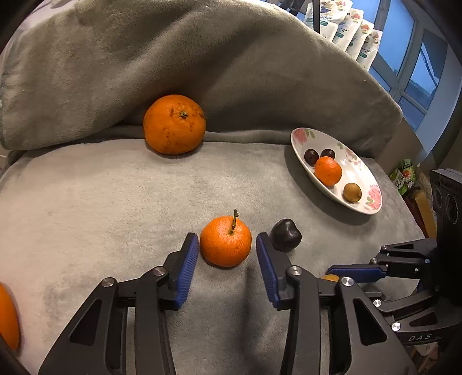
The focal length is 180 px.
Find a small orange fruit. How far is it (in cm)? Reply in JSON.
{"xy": [225, 238], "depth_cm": 11.2}
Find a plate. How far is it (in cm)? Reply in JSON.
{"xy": [303, 138], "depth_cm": 25.7}
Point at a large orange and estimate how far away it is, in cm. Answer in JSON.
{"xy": [173, 123], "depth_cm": 16.1}
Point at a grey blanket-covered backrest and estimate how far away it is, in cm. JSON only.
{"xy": [223, 71], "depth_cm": 17.5}
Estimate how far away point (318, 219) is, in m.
0.181
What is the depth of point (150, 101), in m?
0.170
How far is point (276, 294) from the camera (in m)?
0.068
